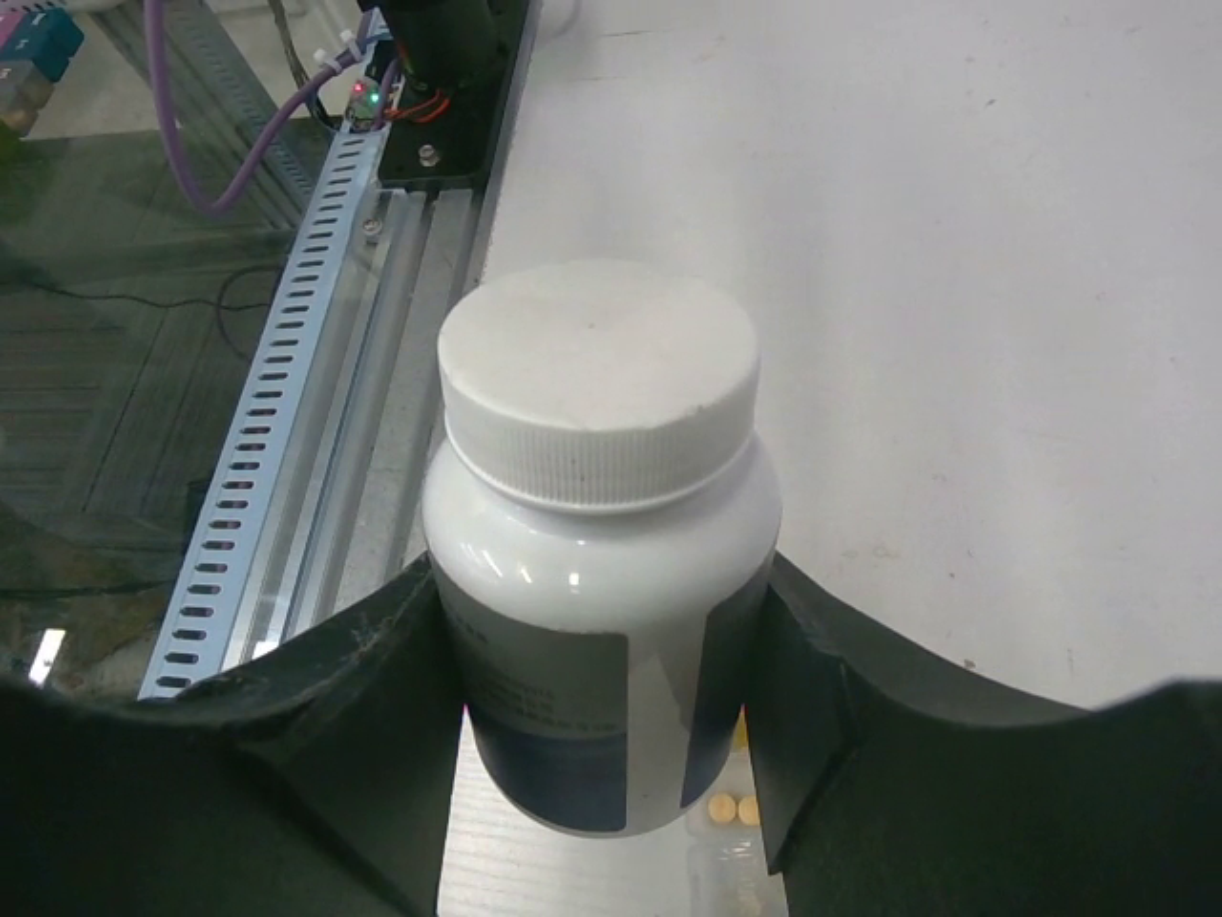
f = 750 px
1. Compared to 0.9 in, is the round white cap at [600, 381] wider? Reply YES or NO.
YES.
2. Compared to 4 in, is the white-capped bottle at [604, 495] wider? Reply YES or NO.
NO.
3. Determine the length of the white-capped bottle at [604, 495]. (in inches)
3.4 in.
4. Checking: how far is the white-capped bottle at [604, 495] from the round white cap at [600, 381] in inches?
0.5 in.
